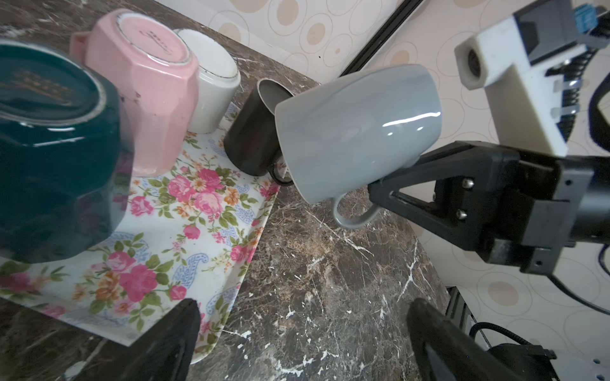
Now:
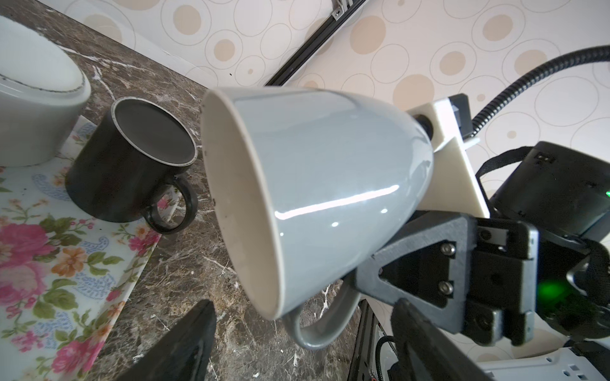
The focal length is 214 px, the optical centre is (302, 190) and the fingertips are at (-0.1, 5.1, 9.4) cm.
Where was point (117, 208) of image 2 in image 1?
[253, 165]
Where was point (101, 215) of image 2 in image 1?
[244, 169]
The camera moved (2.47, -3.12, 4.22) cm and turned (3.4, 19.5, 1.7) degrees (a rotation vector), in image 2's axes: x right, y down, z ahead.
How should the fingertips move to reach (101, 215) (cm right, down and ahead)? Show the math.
Same point in image 1: (244, 169)
Lens distortion: small
With the camera's turn undone = (244, 169) rotated by (-3.4, -19.5, -1.7) degrees = (154, 183)
Shift in x = 154 - 101 = 53 px
Pixels from centre = 154 - 302 = -148 px
Depth = (focal length * move right - pixels from centre * move ahead) / shift = (214 * 2.47 - (-148) * 4.22) / 53 = (528.58 - (-624.56)) / 53 = 1153.14 / 53 = 21.8 cm
Right of the camera = (x - centre x) * depth / focal length = (101 - 302) * 21.8 / 214 = -20.5 cm
Down from the camera = (y - centre y) * depth / focal length = (215 - 190) * 21.8 / 214 = 2.5 cm
Offset = (right, down, depth) - fingertips = (-20.5, 2.5, 21.8) - (-0.1, 5.1, 9.4) = (-20.4, -2.6, 12.4) cm
If I closed now, would that point be between the fingertips? no
